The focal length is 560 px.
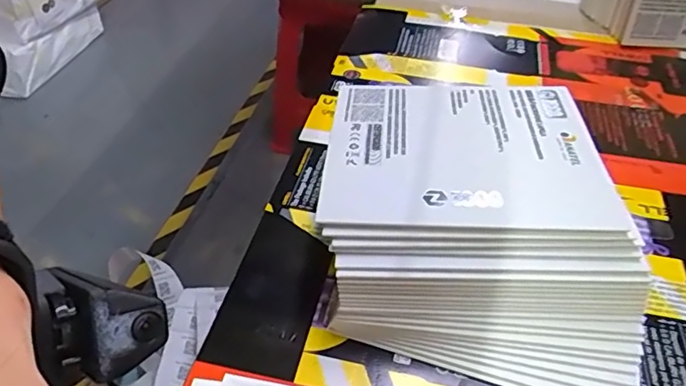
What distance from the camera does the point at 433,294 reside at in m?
0.222

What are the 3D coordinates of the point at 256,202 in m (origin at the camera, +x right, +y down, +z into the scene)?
(-0.252, 0.028, 1.620)

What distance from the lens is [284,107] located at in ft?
5.359

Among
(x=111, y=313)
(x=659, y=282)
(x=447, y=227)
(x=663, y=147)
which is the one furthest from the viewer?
(x=663, y=147)

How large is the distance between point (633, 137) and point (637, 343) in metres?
0.174

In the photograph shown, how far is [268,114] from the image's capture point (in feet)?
5.451

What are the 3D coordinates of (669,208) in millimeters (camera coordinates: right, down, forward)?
(177, 9, 303)

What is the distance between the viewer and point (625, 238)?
214 millimetres

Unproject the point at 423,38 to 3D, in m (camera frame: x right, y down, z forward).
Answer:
(0.066, -0.126, 0.459)

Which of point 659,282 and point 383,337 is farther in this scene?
point 659,282

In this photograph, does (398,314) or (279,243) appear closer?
(398,314)

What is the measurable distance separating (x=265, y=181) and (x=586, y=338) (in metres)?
1.454

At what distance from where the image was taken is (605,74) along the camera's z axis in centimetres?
41.8

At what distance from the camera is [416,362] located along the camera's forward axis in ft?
0.754

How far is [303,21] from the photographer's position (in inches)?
57.64

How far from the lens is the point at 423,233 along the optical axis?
22.2 centimetres

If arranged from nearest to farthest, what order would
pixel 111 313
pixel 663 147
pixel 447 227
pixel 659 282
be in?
pixel 111 313 < pixel 447 227 < pixel 659 282 < pixel 663 147

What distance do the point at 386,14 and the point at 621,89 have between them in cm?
20.3

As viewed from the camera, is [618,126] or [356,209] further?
[618,126]

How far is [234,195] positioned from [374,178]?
4.644 feet

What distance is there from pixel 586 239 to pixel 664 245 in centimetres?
9.5

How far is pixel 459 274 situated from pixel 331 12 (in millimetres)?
1250

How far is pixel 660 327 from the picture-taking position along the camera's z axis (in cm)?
24.4
